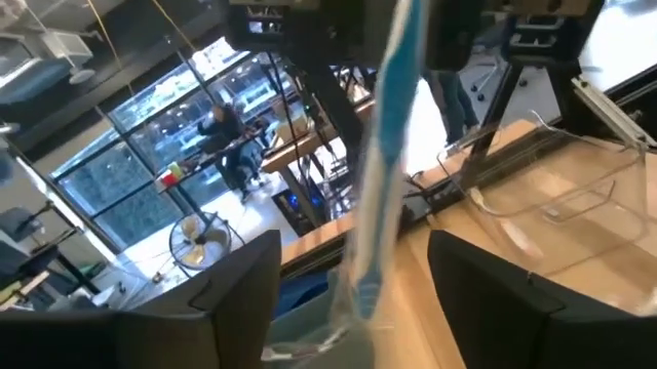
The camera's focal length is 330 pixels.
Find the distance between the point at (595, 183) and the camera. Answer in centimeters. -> 47.6 centimeters.
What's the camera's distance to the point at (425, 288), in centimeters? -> 48.3 centimeters.
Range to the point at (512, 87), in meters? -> 0.548 meters.
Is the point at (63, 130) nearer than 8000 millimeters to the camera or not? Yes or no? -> Yes.
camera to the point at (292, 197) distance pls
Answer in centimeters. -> 255.4 centimeters.
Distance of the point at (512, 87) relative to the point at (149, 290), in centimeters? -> 401.2 centimeters.
